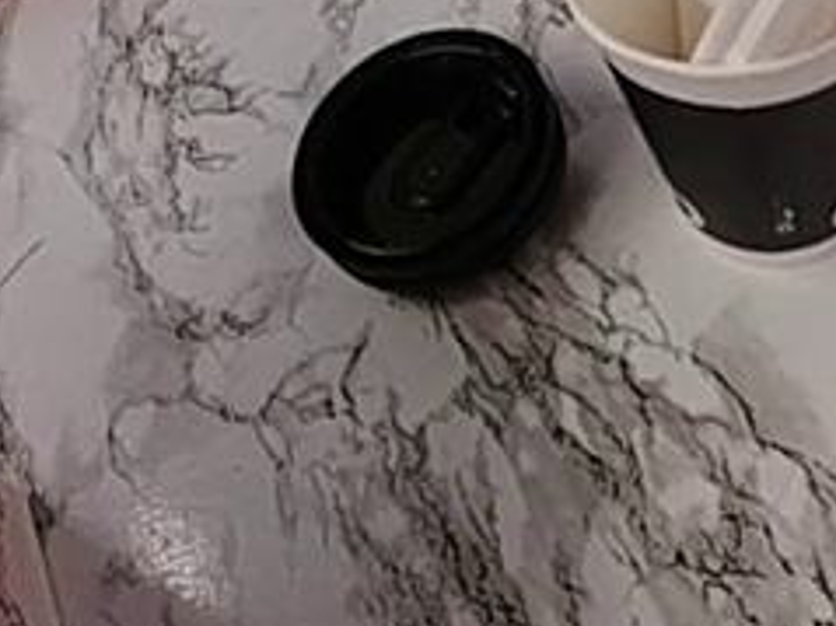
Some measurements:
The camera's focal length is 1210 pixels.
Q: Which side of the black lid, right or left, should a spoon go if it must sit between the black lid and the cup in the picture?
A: right
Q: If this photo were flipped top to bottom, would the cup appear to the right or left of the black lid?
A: right
